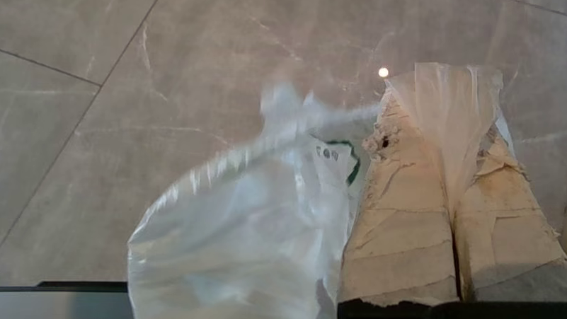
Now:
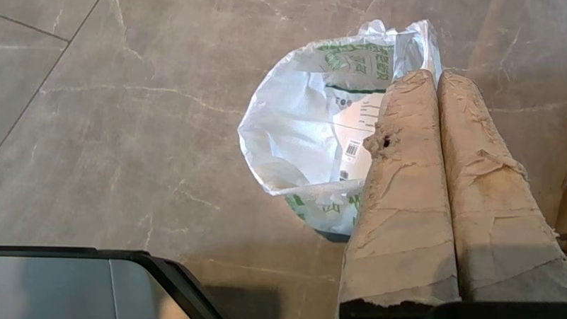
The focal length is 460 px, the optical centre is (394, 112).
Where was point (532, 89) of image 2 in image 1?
[533, 120]
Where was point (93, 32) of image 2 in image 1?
[122, 76]
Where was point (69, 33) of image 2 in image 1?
[101, 78]
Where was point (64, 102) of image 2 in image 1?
[97, 143]
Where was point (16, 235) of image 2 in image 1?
[54, 268]
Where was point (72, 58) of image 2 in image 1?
[103, 101]
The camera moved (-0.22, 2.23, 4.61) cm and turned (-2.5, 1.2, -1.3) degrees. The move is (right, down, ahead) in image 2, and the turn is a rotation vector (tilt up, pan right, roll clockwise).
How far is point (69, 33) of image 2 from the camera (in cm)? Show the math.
In image 1: (101, 78)
Lens distortion: small
Without the rotation = (101, 78) rotated by (2.5, -1.2, 1.3) degrees = (87, 50)
Parallax in x = 87 - 69 = 18 px
Pixels from centre = 87 - 394 = -307 px
Depth = (focal length * move right - pixels from centre * move ahead) / parallax = (460 * (-0.22) - (-307) * 4.61) / 18 = (-101.2 - (-1415.27)) / 18 = 1314.07 / 18 = 73.0 cm
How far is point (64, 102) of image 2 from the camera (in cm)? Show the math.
In image 1: (97, 143)
Lens distortion: small
Without the rotation = (97, 143) rotated by (2.5, -1.2, 1.3) degrees = (83, 116)
Parallax in x = 83 - 64 = 19 px
Pixels from centre = 83 - 394 = -311 px
Depth = (focal length * move right - pixels from centre * move ahead) / parallax = (460 * (-0.22) - (-311) * 4.61) / 19 = (-101.2 - (-1433.71)) / 19 = 1332.51 / 19 = 70.1 cm
